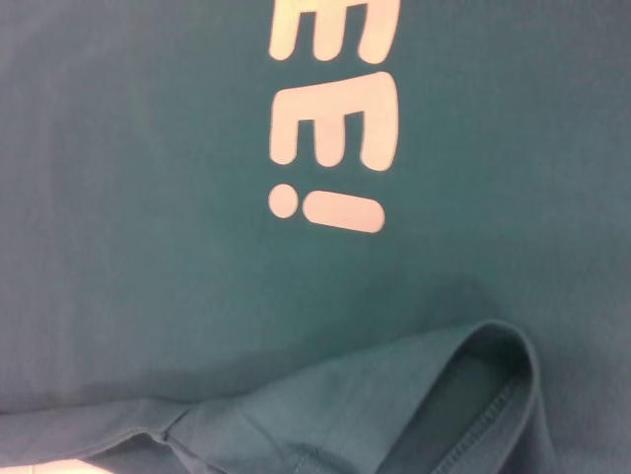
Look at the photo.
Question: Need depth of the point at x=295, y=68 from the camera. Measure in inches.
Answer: Approximately 9.1 inches

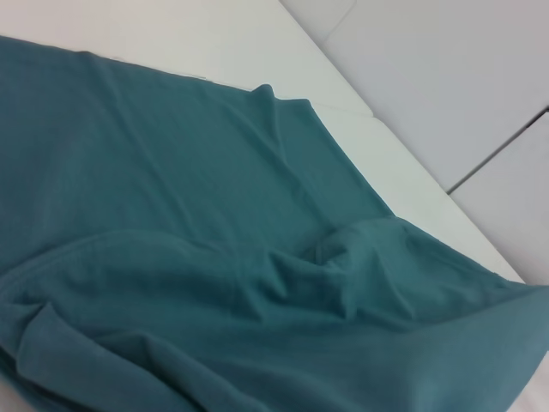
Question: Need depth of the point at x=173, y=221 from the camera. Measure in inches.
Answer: Approximately 14.4 inches

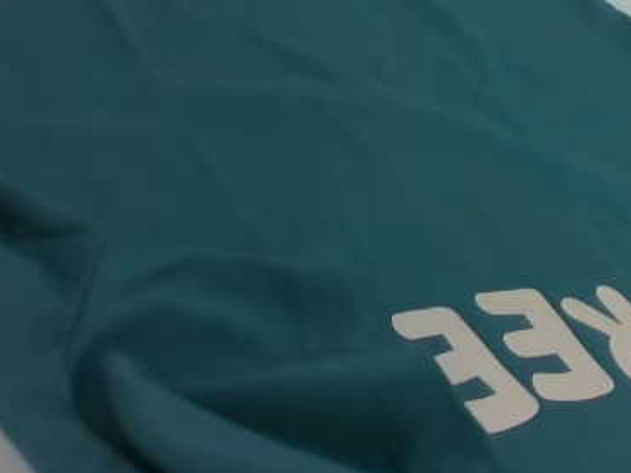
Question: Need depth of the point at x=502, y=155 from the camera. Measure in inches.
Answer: Approximately 18.0 inches

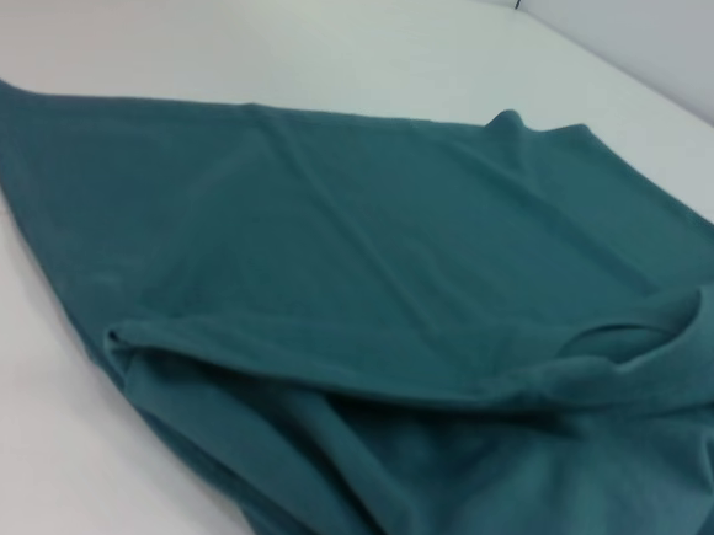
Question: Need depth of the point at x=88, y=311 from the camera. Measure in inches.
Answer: Approximately 11.9 inches

